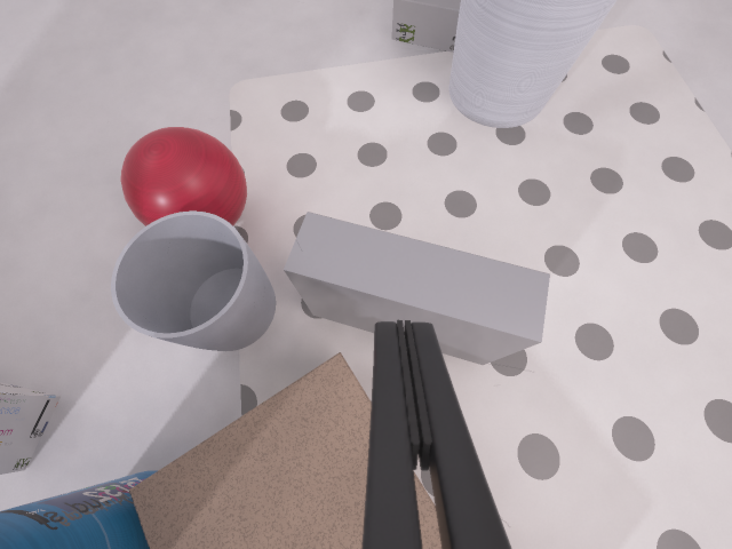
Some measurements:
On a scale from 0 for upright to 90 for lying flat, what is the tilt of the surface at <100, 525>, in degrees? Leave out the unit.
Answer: 0
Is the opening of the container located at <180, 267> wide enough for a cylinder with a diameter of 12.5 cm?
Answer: no
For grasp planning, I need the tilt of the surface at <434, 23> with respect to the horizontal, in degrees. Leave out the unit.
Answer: 90
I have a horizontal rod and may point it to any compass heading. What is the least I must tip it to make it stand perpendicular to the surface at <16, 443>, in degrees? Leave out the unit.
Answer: 0
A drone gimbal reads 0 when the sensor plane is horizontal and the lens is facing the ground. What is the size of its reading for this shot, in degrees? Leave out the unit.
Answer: 21
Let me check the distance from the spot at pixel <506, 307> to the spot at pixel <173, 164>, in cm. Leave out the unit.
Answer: 17.3
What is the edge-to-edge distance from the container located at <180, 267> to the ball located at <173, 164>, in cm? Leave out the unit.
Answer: 0.6
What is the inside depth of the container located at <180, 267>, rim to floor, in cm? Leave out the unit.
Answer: 6.1
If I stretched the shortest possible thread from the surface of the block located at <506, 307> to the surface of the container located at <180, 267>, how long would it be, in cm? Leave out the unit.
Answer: 2.0
